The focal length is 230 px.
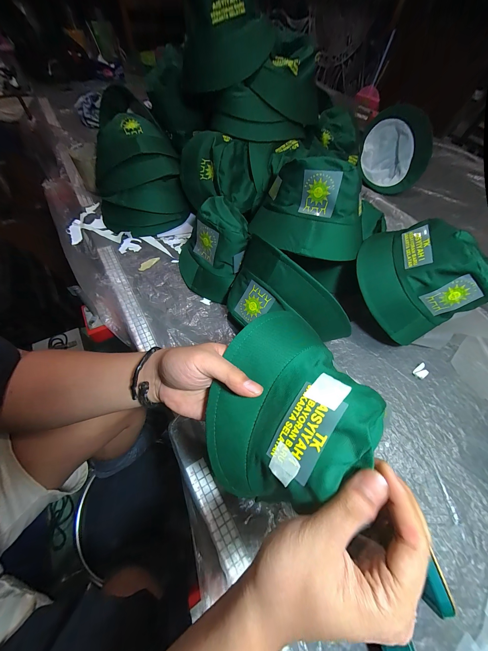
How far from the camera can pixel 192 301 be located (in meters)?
0.47

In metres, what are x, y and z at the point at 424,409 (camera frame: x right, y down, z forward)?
(0.314, 0.147, 0.397)

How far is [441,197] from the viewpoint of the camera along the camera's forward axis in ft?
2.50

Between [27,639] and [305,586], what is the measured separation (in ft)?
1.11

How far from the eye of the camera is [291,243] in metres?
0.40

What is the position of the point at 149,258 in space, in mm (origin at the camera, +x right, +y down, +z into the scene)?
(-218, -154, 525)

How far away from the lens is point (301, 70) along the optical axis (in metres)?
0.51

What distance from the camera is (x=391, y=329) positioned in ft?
1.32

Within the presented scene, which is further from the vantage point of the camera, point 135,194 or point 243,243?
point 135,194

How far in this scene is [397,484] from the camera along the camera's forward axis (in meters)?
0.16

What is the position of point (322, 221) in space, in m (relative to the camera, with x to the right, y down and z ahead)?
(0.133, -0.178, 0.390)

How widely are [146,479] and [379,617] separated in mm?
674

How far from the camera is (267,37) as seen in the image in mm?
475

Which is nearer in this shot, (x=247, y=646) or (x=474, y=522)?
(x=247, y=646)

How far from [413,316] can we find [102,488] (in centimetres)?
83.9

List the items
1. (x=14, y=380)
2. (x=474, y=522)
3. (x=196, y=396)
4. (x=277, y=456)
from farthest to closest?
1. (x=474, y=522)
2. (x=14, y=380)
3. (x=196, y=396)
4. (x=277, y=456)

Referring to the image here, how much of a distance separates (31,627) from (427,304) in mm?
661

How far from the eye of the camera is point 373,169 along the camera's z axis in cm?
78.0

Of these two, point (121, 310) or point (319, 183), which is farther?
point (121, 310)

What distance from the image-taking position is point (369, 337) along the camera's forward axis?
1.523 feet

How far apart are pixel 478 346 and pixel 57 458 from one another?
76.2 centimetres

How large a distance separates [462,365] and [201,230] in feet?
1.86

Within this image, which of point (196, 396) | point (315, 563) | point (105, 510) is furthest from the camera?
point (105, 510)
